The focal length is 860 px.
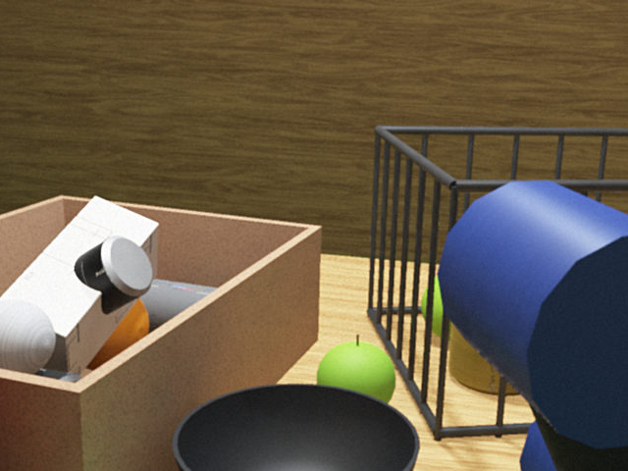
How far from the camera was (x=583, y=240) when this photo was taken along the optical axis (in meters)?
0.266

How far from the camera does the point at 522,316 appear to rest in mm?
268

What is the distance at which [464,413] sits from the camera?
2.388 feet

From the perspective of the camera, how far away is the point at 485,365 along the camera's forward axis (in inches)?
29.63

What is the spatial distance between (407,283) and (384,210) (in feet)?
0.721

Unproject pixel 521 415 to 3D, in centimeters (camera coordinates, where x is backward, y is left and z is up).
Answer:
(-72.6, -17.6, -15.3)

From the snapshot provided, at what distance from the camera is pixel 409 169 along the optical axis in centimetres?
76.1

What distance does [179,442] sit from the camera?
55.7 cm

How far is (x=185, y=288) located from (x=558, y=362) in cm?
60.2

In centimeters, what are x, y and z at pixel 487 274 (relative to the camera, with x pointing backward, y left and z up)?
(-29.6, -6.0, -1.3)

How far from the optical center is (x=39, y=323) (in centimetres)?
60.4

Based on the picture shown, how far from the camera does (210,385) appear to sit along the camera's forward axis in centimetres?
64.5

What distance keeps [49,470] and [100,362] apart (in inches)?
10.07

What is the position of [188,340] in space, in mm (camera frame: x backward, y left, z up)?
(-604, 87, -73)

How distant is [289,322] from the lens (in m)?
0.793

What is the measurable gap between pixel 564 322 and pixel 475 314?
0.146ft

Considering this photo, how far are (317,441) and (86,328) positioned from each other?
201mm
